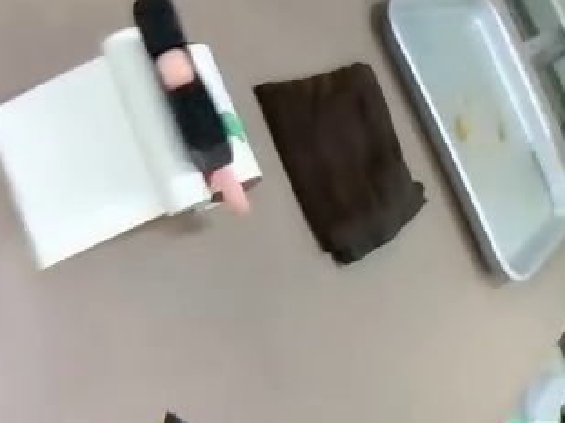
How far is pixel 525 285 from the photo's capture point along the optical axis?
783 millimetres

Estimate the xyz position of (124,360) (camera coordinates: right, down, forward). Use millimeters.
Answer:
(-101, 94, 404)

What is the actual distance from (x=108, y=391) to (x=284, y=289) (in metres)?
0.172

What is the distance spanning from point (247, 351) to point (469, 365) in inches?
11.35

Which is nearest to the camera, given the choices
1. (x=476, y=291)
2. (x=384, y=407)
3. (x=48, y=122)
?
(x=48, y=122)

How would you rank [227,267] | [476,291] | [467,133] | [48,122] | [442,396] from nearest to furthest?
[48,122] → [227,267] → [442,396] → [476,291] → [467,133]

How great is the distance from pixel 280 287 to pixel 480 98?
481mm

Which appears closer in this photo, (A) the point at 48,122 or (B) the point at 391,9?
(A) the point at 48,122

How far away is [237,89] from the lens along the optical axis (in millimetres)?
542

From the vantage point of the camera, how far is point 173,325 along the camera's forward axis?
0.435 m

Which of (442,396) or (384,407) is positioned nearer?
(384,407)

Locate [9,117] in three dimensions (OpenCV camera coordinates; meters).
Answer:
(-0.168, -0.058, 0.381)

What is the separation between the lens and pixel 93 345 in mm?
393

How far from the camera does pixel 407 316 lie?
607mm

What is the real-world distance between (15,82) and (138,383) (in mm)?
211

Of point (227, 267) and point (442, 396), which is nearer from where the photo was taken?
point (227, 267)

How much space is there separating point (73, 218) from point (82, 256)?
34 mm

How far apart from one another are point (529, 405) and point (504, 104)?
464mm

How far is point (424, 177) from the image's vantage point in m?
0.693

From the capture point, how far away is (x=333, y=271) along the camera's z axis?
55.7 cm

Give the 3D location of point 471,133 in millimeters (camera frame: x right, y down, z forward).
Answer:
(236, -98, 798)

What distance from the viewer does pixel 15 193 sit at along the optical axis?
38.2 cm

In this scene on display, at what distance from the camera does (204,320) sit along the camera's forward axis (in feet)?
1.490
